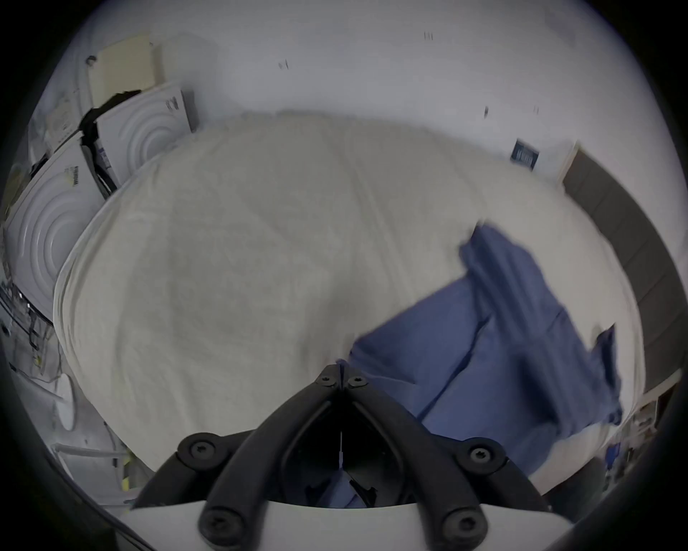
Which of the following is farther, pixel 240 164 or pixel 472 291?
pixel 240 164

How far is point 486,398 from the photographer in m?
0.149

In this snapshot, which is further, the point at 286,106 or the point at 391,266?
the point at 286,106

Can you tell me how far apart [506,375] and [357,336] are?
176 mm

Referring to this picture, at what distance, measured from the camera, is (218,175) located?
33.5 centimetres

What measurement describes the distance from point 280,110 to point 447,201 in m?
0.984

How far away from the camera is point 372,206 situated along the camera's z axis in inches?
11.29

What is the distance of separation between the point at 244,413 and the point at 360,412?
13.1 centimetres

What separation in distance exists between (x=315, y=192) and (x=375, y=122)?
1.940 feet

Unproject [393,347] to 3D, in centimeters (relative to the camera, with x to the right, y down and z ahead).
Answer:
(4.5, 6.4, 17.6)

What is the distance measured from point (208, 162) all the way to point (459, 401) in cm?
64.2

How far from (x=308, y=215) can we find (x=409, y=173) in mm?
236

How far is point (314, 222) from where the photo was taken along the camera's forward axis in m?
0.261

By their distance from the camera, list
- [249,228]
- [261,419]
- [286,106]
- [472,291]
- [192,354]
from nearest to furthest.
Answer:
[261,419] → [192,354] → [472,291] → [249,228] → [286,106]

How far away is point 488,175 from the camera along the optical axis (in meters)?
0.435

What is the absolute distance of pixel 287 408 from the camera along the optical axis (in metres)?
0.066

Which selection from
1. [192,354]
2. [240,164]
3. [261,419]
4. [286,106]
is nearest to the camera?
[261,419]

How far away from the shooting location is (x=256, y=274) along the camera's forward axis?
21.3 cm

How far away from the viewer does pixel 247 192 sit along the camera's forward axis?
298mm

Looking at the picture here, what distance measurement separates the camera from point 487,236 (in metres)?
0.227

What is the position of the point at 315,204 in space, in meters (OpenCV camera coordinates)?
(-0.041, -0.105, 0.283)

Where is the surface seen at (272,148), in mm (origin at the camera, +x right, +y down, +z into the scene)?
(-172, -308, 409)

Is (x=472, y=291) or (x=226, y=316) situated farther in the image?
(x=472, y=291)
